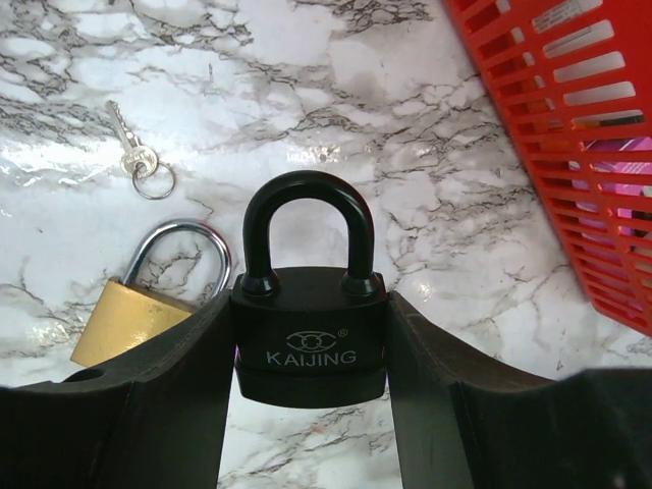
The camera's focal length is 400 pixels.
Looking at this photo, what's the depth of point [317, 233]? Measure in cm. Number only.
26
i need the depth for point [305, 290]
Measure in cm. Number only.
14
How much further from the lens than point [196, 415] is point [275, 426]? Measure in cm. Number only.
18
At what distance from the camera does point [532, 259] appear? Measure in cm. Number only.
32
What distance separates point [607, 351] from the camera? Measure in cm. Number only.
36
